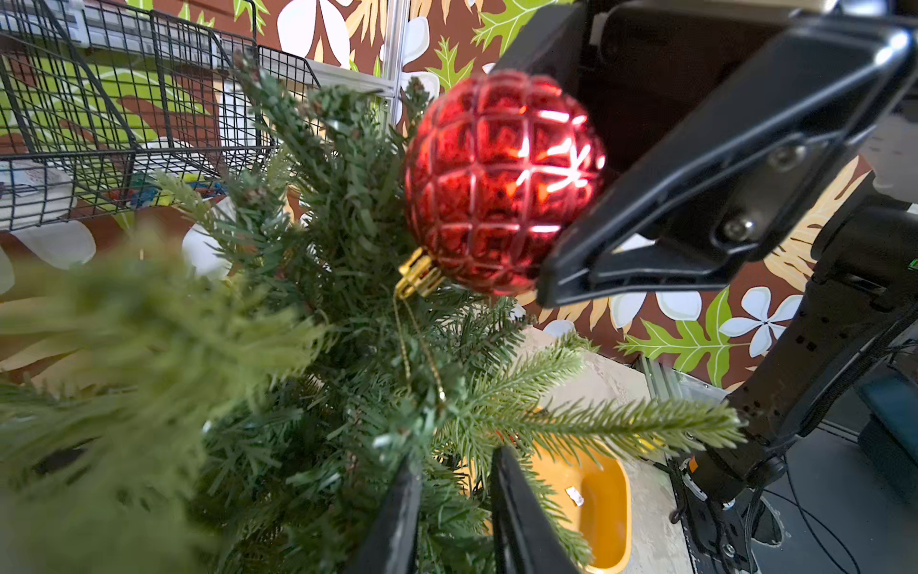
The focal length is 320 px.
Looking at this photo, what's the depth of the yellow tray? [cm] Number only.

39.3

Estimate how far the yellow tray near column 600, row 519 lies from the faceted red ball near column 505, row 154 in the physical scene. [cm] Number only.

47.0

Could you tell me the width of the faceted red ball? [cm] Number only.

4.1

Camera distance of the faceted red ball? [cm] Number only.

6.7

